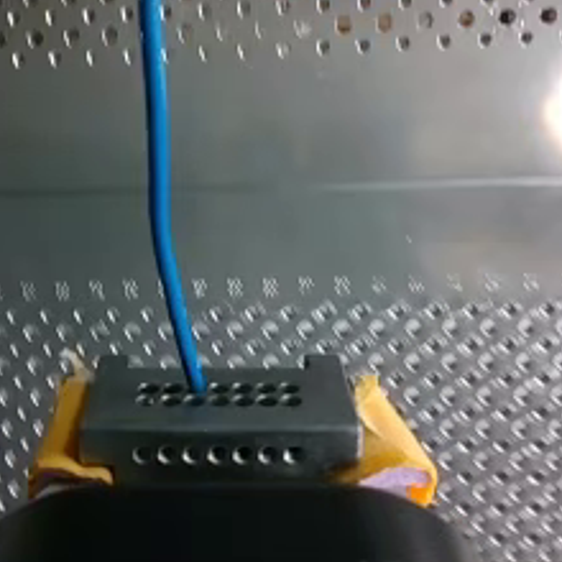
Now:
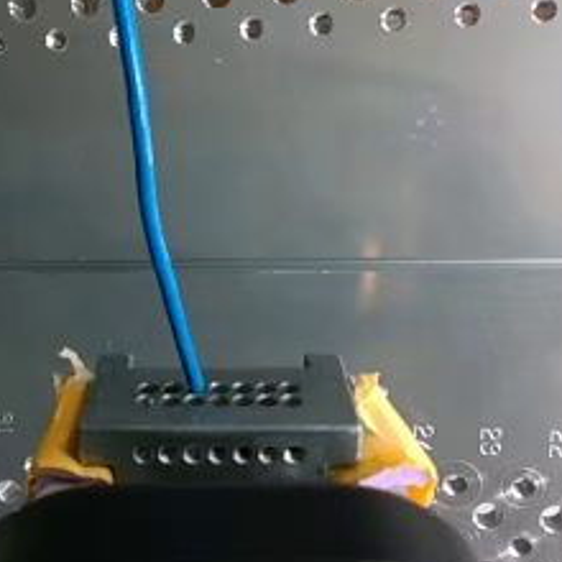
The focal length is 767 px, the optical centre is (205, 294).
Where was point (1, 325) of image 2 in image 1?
out of view
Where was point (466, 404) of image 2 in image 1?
[224, 268]
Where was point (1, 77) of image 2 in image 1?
out of view
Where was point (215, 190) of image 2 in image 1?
[79, 148]
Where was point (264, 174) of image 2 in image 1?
[106, 139]
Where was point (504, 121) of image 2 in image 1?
[233, 109]
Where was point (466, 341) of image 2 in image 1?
[222, 232]
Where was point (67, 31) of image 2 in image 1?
out of view
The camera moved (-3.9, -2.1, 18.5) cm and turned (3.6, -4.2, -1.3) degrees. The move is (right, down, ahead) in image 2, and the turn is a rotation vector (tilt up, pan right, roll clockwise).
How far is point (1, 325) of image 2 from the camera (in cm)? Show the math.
Match in image 1: out of view, so can't triangulate
Estimated depth ≈ 25.9 cm
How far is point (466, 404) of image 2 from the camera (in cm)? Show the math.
Match in image 1: (224, 268)
Lens distortion: small
Without the rotation = (224, 268) rotated by (-3.6, 4.2, 1.3) degrees = (281, 317)
Shift in x = 281 - 466 = -185 px
Pixels from centre = 281 - 205 = 76 px
Depth = (focal length * move right - pixels from centre * move ahead) / shift = (767 * (-3.9) - 76 * 18.5) / (-185) = (-2991.3 - 1406) / (-185) = -4397.3 / (-185) = 23.8 cm
